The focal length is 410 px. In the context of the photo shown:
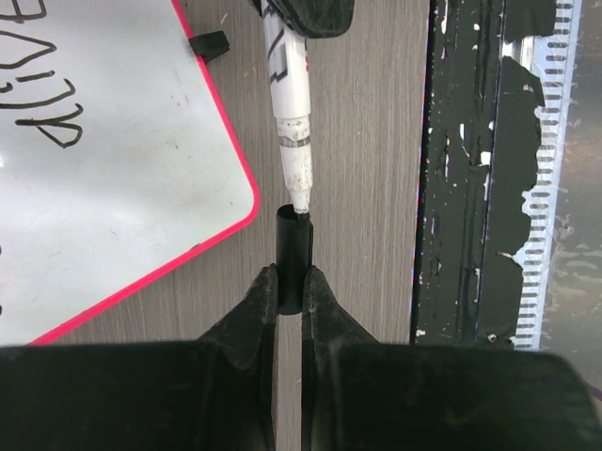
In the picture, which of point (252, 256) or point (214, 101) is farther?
point (252, 256)

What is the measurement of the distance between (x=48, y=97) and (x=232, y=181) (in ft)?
0.456

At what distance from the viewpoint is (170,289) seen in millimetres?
383

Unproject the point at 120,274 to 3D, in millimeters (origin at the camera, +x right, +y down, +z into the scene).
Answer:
(-113, 31, 252)

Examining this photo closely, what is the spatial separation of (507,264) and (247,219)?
0.253 meters

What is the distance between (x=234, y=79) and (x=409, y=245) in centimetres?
22.0

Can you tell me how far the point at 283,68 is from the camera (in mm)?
95

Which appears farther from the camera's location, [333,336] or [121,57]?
[121,57]

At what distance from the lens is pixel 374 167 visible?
37.2 centimetres

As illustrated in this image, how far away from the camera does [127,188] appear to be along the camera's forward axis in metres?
0.264

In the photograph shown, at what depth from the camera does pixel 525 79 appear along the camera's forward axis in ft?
1.187

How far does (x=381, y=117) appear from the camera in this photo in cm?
36.4

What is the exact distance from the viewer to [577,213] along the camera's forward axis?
387mm

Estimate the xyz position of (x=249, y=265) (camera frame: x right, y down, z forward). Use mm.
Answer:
(-48, 38, 383)

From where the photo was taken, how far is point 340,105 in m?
0.360

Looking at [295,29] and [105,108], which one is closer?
[295,29]

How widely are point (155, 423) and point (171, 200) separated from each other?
10.63 inches

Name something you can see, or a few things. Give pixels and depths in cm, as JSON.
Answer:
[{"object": "black cap", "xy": [293, 240], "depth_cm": 12.7}, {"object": "marker", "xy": [293, 122], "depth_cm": 10.2}]
